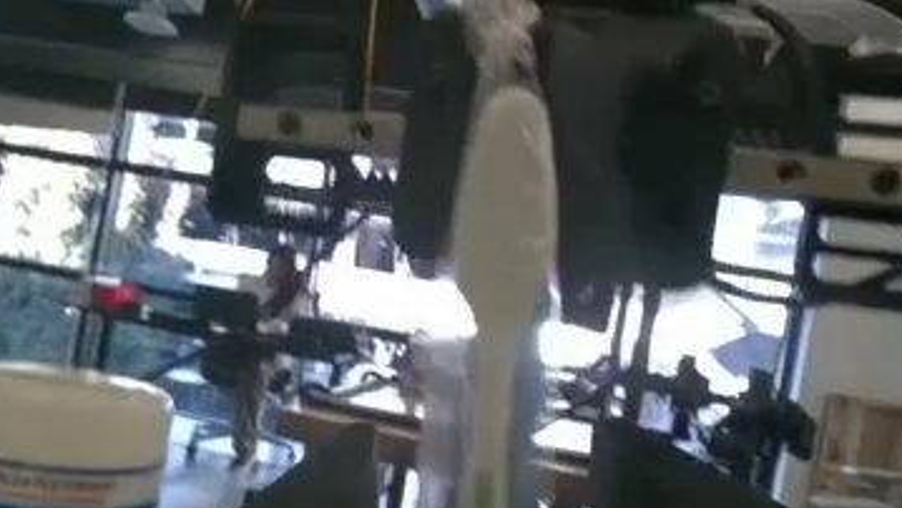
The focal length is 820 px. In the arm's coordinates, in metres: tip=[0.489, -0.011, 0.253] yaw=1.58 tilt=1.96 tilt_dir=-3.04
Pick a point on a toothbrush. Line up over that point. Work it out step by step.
Toothbrush: at (506, 204)
Going straight down, the gripper lands at: (495, 441)
Offset right in the picture ≈ -0.004 m
Offset up in the picture ≈ 0.005 m
Picture right, in the arm's axes = (cos(yaw), sin(yaw)) = (cos(1.58), sin(1.58)) = (-0.009, 1.000)
Picture up, in the arm's axes = (-sin(yaw), cos(yaw)) = (-1.000, -0.009)
Move = offset right · picture right + offset up · picture up = -0.004 · (-0.009, 1.000) + 0.005 · (-1.000, -0.009) = (-0.005, -0.004) m
Target = tip + move = (0.489, -0.011) + (-0.005, -0.004) = (0.484, -0.015) m
Distance to move = √((-0.005)² + (-0.004)²) = 0.006 m
Lined up already (within 0.02 m)? 0.006 < 0.02, so yes
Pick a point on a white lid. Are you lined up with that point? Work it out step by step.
White lid: at (48, 416)
Going straight down, the gripper lands at: (495, 441)
Offset right in the picture ≈ -0.176 m
Offset up in the picture ≈ 0.268 m
Picture right, in the arm's axes = (cos(yaw), sin(yaw)) = (cos(1.58), sin(1.58)) = (-0.009, 1.000)
Picture up, in the arm's axes = (-sin(yaw), cos(yaw)) = (-1.000, -0.009)
Move = offset right · picture right + offset up · picture up = -0.176 · (-0.009, 1.000) + 0.268 · (-1.000, -0.009) = (-0.266, -0.178) m
Target = tip + move = (0.489, -0.011) + (-0.266, -0.178) = (0.223, -0.189) m
Distance to move = √((-0.266)² + (-0.178)²) = 0.320 m
Lined up (within 0.02 m)? 0.320 ≥ 0.02, so no
